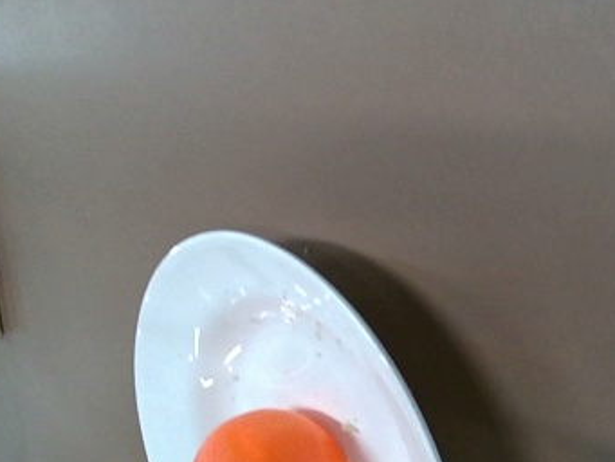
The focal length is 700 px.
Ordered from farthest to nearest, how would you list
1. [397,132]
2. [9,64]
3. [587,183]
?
[9,64] > [397,132] > [587,183]

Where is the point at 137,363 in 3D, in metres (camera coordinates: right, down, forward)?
(-0.089, 0.071, 0.381)

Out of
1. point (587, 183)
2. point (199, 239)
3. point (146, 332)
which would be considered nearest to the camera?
point (587, 183)

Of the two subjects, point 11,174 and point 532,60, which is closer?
point 532,60

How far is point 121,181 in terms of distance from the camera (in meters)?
0.44

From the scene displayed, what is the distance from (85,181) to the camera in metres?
0.47

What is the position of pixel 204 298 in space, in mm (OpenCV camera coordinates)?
(-48, 32, 338)

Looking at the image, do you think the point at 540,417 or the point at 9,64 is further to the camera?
the point at 9,64

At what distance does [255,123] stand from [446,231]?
0.383ft

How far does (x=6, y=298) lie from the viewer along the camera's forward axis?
651mm

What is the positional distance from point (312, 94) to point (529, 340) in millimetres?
134

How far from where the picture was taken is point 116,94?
0.42 m

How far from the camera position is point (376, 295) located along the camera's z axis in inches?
11.26

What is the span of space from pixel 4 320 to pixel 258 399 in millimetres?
405

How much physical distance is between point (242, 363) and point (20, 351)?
37.3cm

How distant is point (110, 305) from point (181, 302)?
154mm

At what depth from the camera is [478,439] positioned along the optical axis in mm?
257

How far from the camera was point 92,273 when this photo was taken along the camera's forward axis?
19.54 inches

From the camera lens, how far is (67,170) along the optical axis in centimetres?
49.5

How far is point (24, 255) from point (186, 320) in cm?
29.4

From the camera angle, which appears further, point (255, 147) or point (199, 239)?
point (255, 147)

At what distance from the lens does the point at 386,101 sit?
262mm

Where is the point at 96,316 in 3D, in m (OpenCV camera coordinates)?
(-0.147, 0.061, 0.506)
